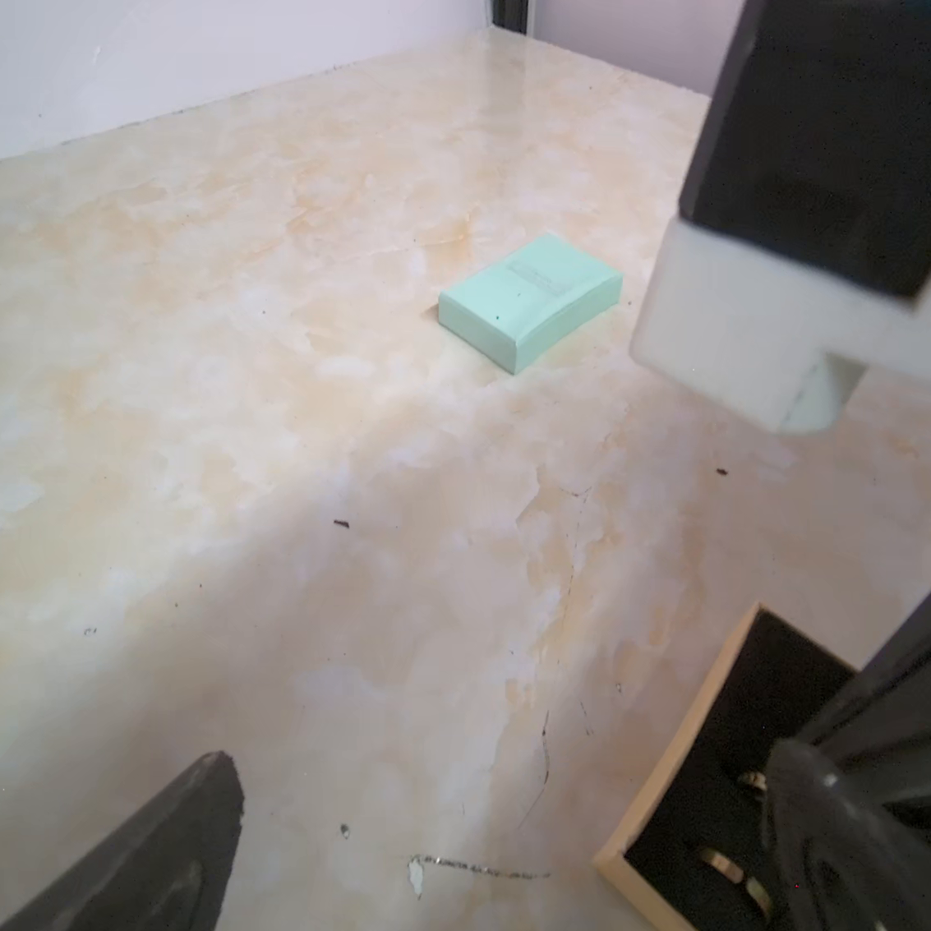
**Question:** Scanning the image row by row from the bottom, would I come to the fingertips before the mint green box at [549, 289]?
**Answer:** Yes.

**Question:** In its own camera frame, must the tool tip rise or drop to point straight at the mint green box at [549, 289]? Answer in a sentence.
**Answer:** In my own camera frame, to point at the mint green box at [549, 289] I have to go up.

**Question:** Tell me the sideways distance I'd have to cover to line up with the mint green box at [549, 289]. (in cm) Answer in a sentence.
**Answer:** To be in line with the mint green box at [549, 289], the fingertips should slide 2.4 centimetres right.

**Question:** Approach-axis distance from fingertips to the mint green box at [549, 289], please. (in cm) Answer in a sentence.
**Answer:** The axial distance from the jaws to the mint green box at [549, 289] is 21.1 centimetres.

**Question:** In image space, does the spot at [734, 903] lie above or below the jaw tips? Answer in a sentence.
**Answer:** In the photo, the spot at [734, 903] is below the jaw tips.

